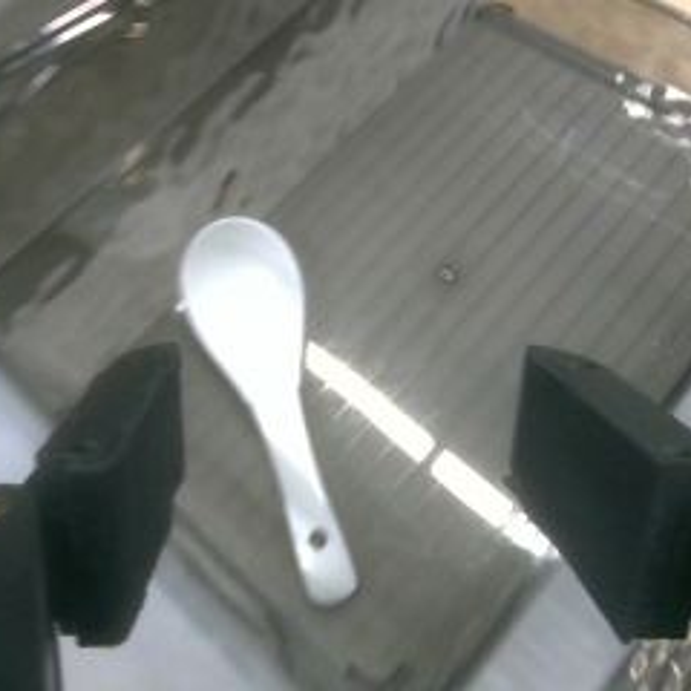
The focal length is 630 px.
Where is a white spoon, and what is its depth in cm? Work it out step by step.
Location: (240, 277)
Opposite edges: (225, 218), (321, 604)
Size in the image = sqrt((321 - 225)^2 + (604 - 218)^2) = 398 px
Physical size: about 13.4 cm
Distance = focal length * physical size / size in the image = 630 * 13.4 / 398 = 21.2 cm
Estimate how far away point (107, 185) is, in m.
0.271
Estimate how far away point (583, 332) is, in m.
0.223
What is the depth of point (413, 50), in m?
0.282
